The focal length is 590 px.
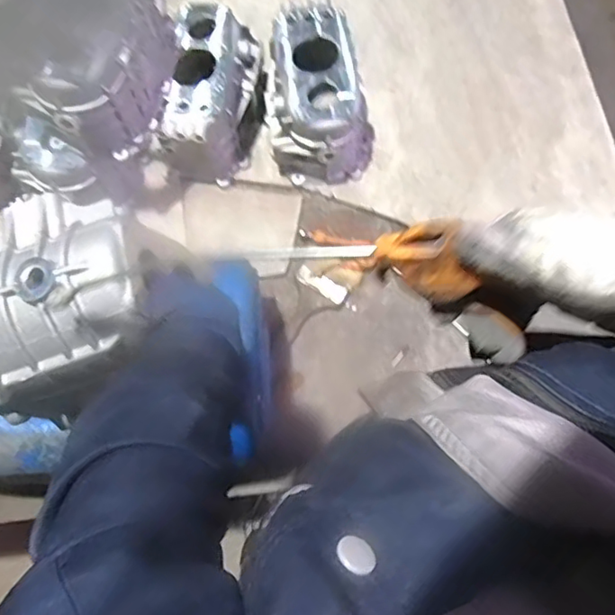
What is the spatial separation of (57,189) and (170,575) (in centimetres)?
82.7

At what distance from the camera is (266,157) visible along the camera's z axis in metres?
1.091

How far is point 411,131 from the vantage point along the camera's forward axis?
1094 mm

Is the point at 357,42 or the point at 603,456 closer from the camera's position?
the point at 603,456

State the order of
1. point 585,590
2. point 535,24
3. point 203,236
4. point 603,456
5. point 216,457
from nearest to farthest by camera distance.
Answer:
point 585,590 → point 603,456 → point 216,457 → point 203,236 → point 535,24

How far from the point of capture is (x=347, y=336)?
0.978 m

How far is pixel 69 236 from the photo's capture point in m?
0.493

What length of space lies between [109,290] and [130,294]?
0.63 inches

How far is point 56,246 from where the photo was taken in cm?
49.1

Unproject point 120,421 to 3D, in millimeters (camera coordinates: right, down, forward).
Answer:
(-112, 69, 349)

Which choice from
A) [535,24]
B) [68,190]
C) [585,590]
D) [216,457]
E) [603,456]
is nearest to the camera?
[585,590]

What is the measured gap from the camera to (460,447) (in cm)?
20.8

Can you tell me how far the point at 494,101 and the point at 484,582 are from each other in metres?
1.074

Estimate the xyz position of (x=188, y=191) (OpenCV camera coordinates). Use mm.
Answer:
(-216, -211, 1064)

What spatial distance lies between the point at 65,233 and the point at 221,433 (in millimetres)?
241

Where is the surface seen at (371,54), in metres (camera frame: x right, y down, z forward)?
(0.126, -0.498, 1.158)

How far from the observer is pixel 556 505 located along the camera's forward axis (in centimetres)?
17.0

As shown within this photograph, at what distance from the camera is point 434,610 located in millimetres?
171

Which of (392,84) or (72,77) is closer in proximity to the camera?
(72,77)

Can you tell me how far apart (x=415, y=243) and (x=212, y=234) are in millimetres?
732

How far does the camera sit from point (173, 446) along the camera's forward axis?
33.3 centimetres

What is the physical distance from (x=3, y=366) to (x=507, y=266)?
0.409 metres

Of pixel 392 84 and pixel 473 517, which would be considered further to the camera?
pixel 392 84
